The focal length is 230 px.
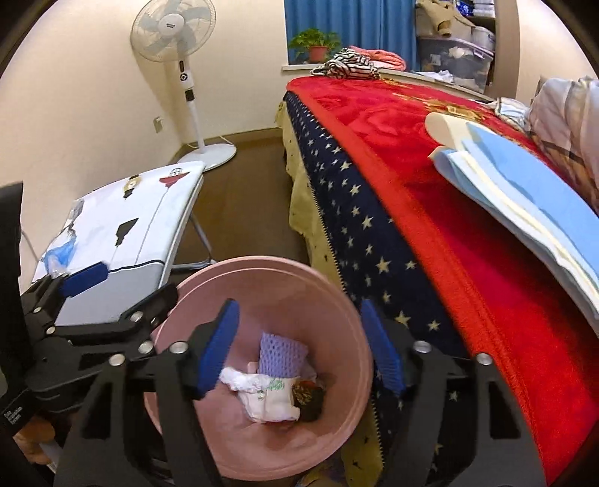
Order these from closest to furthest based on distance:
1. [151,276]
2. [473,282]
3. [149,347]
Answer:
[149,347]
[473,282]
[151,276]

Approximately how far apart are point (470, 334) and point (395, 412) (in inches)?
3.46

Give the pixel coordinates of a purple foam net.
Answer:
(283, 356)

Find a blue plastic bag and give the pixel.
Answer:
(60, 257)

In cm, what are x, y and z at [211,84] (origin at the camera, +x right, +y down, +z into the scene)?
(-54.0, -99.4, 108.2)

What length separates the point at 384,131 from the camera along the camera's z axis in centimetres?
23.5

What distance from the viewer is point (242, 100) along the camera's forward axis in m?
1.211

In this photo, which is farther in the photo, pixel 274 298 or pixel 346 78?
pixel 346 78

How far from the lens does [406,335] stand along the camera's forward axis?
81mm

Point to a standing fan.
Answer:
(176, 41)

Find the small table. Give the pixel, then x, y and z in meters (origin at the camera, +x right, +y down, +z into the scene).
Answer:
(142, 210), at (-0.305, -0.069, 0.370)

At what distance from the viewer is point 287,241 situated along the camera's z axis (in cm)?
81.6

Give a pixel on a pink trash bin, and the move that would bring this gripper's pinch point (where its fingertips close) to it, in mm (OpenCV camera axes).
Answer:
(337, 300), offset (39, 21, 110)

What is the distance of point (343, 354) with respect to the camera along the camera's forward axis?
0.222 metres

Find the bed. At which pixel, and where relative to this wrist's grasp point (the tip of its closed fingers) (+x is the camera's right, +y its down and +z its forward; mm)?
(431, 210), offset (88, -60, 7)

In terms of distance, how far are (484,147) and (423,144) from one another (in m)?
0.084

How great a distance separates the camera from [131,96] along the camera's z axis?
2.278 ft

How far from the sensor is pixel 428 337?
10.1cm

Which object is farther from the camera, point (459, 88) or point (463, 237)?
point (459, 88)

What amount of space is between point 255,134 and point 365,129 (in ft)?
4.421

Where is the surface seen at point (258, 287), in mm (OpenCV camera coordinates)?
(-53, 54, 296)

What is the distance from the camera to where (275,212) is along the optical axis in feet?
3.037

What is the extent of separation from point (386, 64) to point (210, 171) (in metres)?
1.357
